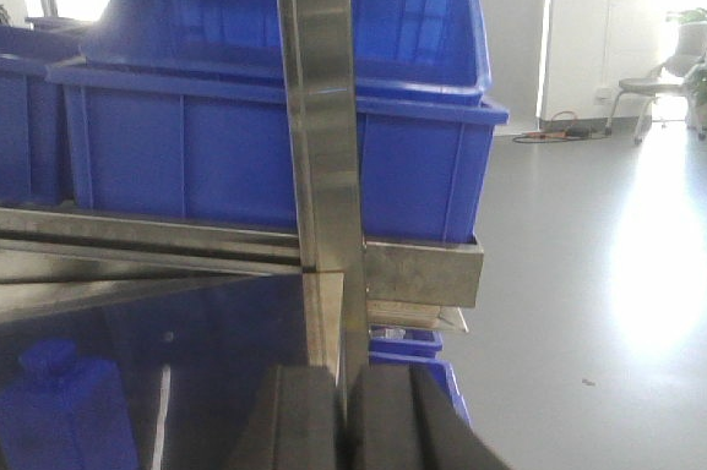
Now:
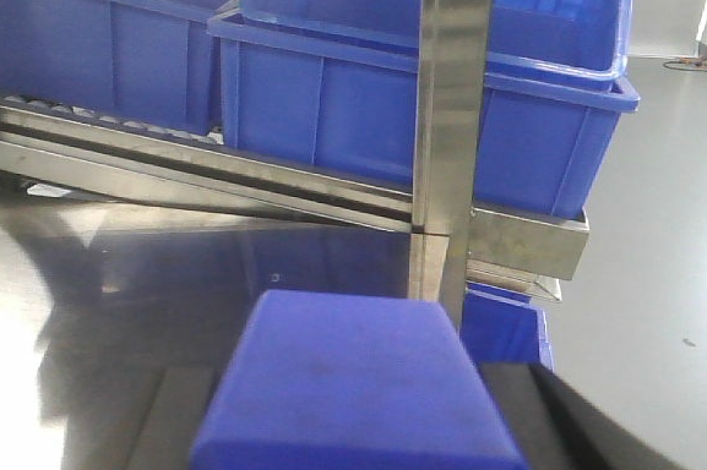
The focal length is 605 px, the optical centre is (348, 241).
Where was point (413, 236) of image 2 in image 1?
[305, 276]
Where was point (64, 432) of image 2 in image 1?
out of view
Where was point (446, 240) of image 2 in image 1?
[341, 275]
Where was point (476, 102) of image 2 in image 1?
[351, 120]
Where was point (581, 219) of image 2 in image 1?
[473, 242]
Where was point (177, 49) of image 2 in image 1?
[14, 109]
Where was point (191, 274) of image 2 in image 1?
hidden
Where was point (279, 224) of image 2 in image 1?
[150, 284]
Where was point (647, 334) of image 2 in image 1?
[549, 380]
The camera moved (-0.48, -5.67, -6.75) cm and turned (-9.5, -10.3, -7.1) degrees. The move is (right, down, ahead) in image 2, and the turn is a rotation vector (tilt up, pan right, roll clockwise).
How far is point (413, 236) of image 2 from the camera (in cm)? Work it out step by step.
In image 1: (305, 276)
Lens distortion: small
Without the rotation = (305, 276) rotated by (9.5, 10.3, 7.1) degrees = (416, 176)
Parallax in y = 176 − 236 = -60 px
Pixels from centre = 176 − 241 = -65 px
Depth = (focal length × move down − pixels from centre × move ahead) / parallax = (605 × (-5.67) − (-65) × (-6.75)) / (-60) = (-3430.35 − 438.75) / (-60) = -3869.1 / (-60) = 64.5 cm
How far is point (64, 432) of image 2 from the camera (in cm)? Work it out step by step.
In image 1: out of view, so can't triangulate
Estimated depth ≈ 40.7 cm
